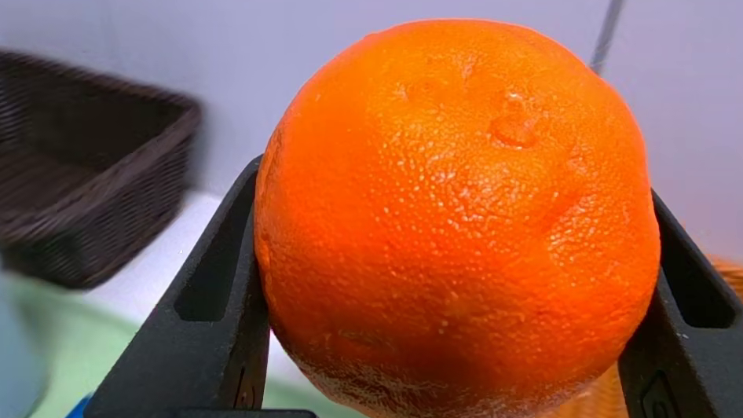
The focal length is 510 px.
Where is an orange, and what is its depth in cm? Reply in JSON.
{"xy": [459, 224], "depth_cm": 6.9}
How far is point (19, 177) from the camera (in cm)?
51.8
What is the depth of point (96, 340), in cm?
36.8
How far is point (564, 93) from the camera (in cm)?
7.8
